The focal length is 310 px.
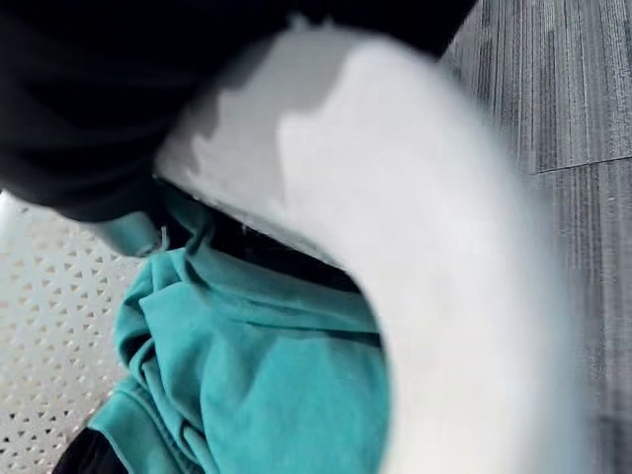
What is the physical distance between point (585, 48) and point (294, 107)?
0.92 meters

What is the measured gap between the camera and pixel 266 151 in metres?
0.08

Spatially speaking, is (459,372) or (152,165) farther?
(152,165)

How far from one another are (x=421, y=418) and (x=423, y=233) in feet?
0.13

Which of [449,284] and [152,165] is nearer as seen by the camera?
[449,284]

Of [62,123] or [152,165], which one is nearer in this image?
[62,123]

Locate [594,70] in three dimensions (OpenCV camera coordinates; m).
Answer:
(0.597, -0.386, 0.637)

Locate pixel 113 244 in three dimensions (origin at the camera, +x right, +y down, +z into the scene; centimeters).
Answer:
(-7.3, -0.4, 11.6)

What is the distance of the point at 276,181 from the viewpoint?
3.15 inches

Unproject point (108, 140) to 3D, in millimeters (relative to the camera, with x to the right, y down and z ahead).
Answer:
(-45, -26, 69)

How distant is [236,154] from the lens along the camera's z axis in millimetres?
80

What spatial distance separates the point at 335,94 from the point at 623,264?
0.73 m

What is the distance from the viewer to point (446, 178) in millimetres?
64

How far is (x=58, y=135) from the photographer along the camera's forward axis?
62 mm

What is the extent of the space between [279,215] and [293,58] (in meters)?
0.04

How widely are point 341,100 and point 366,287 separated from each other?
0.144 ft

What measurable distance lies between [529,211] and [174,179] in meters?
0.09

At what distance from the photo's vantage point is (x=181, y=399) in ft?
0.45

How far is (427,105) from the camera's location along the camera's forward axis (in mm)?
65

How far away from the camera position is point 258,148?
0.257 feet

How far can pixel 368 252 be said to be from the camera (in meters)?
0.07
